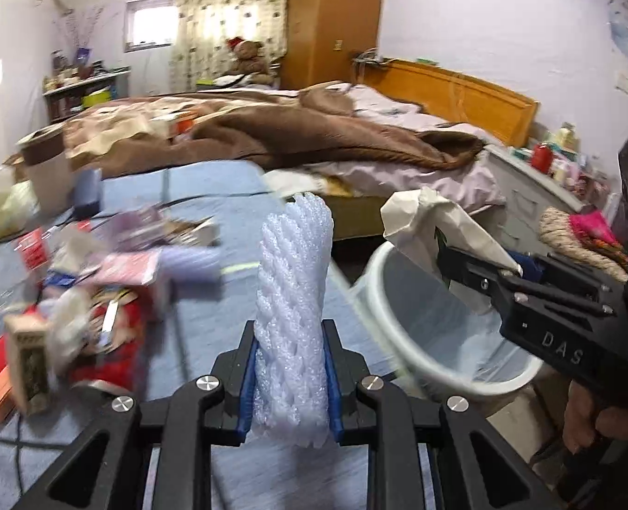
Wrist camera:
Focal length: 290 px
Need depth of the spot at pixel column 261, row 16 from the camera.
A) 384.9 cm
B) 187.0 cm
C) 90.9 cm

B)

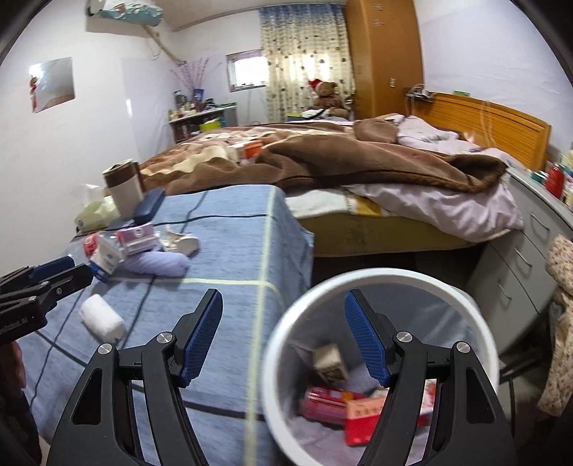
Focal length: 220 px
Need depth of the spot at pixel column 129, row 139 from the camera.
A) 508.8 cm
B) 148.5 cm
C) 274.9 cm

B)

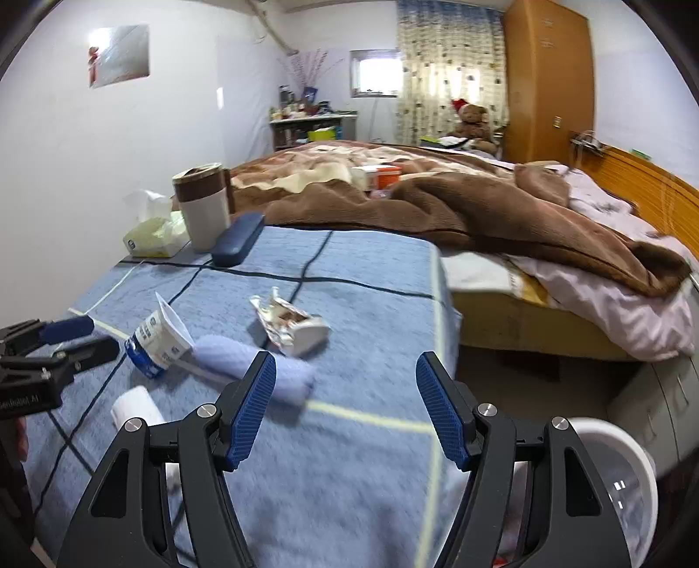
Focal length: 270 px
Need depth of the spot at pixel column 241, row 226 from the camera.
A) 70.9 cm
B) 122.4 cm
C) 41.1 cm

C)

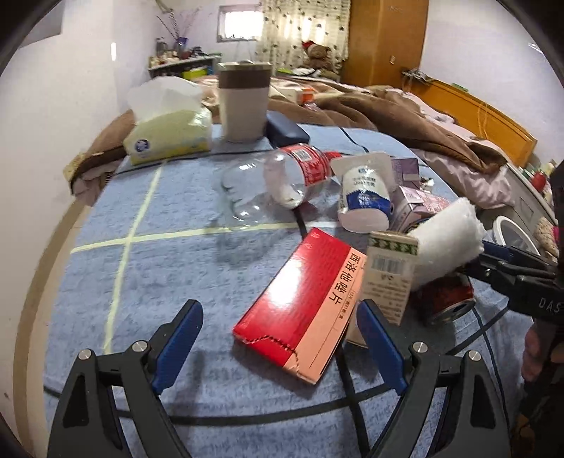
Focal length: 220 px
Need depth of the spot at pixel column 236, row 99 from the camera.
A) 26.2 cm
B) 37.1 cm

A)

